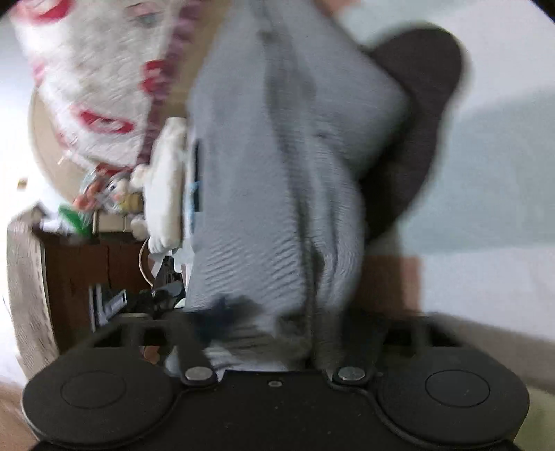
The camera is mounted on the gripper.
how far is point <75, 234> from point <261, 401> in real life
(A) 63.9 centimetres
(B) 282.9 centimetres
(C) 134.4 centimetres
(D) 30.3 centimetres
(C)
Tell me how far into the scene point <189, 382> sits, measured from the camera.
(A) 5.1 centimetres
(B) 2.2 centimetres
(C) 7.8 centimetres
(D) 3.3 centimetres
(A)
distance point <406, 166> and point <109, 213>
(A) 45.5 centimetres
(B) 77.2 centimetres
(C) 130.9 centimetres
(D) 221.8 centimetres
(C)
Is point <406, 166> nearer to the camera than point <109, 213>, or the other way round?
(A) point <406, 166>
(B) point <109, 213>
(A)
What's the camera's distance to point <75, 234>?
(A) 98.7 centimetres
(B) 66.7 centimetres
(A)
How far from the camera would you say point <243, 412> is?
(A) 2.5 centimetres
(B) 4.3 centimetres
(B)
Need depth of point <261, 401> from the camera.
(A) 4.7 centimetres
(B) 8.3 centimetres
(A)
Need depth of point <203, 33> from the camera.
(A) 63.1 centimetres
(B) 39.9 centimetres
(B)
